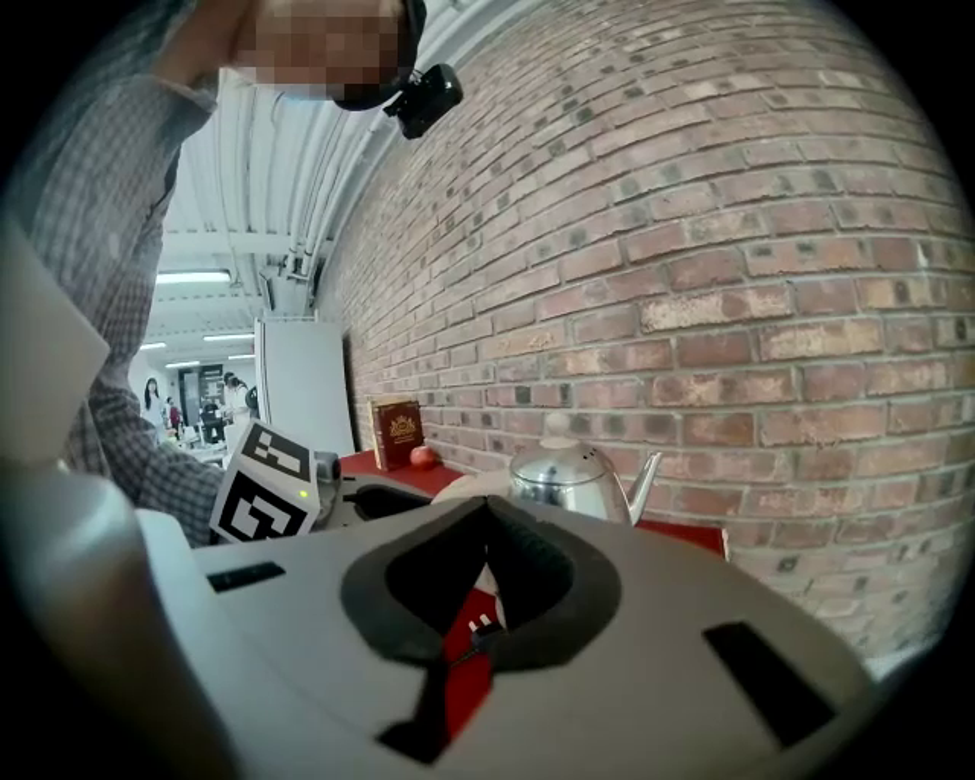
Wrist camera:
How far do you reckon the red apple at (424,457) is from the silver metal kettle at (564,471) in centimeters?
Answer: 60.5
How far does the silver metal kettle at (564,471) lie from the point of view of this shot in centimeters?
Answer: 17.5
